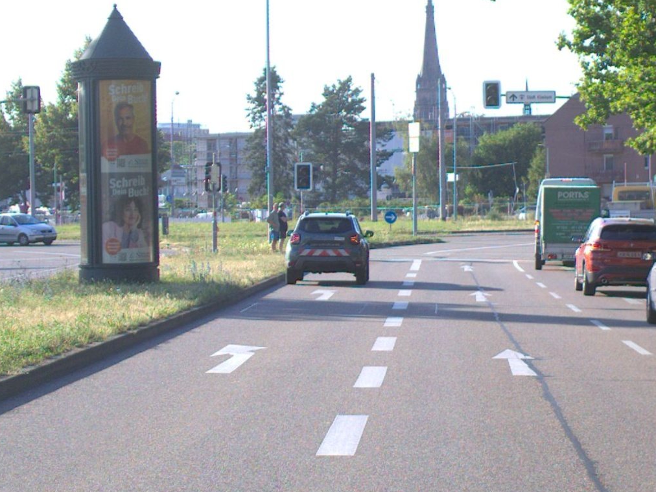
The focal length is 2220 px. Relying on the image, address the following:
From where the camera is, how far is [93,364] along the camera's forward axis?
2244 cm

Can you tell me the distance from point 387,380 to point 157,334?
6333 mm

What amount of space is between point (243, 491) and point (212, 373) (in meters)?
9.84

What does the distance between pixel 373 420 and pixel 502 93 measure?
61102mm

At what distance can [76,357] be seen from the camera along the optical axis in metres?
22.1

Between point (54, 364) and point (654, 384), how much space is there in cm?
567

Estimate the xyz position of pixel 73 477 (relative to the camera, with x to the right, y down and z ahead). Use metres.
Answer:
(-1.50, 1.36, 13.12)

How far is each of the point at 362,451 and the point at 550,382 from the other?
22.2ft

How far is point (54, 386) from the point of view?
2000 centimetres

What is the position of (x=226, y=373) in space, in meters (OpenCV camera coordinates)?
(-1.01, 1.26, 22.22)

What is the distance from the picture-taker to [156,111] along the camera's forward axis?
42026 millimetres

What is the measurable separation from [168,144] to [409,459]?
28385mm

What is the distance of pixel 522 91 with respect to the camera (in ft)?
253

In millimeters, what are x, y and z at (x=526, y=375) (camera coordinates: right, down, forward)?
(1945, 1260, 21742)

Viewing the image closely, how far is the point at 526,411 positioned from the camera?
1772cm

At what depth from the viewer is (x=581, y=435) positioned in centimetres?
1584

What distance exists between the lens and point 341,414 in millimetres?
17527

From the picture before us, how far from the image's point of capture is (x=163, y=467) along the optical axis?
13669 millimetres
